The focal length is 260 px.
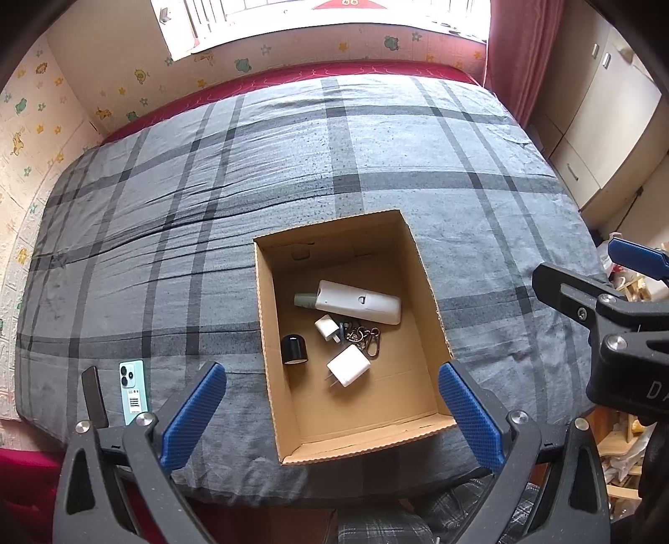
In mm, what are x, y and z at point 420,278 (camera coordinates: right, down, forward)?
(119, -15, 330)

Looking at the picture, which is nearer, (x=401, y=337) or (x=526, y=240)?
(x=401, y=337)

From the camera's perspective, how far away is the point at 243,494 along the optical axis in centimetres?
29.7

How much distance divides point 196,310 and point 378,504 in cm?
45.1

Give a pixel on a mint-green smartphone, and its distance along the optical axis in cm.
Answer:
(135, 392), 36.0 cm

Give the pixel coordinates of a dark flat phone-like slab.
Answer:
(94, 396)

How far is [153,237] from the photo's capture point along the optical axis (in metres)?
0.499

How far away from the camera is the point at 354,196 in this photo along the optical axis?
0.488 metres

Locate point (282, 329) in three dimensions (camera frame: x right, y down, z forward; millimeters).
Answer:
(-75, 63, 398)

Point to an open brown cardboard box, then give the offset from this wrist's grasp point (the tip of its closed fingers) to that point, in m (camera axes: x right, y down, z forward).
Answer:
[419,270], offset (0.116, -0.060, 0.192)

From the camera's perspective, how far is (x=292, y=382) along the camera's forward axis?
0.368 meters

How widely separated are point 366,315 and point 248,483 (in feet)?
1.077

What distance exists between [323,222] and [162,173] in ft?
1.922

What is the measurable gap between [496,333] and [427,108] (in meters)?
0.662

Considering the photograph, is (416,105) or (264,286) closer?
(264,286)

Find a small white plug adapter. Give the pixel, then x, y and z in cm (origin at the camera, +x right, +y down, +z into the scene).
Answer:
(327, 327), at (-0.4, 5.6, 37.3)

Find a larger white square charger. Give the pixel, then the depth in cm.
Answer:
(348, 365), 34.8 cm

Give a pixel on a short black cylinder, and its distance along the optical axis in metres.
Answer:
[294, 350], 0.356 metres

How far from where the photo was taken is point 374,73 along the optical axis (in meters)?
0.758

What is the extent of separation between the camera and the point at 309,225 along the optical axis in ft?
1.130

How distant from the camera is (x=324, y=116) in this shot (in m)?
0.597

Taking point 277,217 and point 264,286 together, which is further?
point 277,217

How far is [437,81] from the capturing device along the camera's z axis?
65.2cm
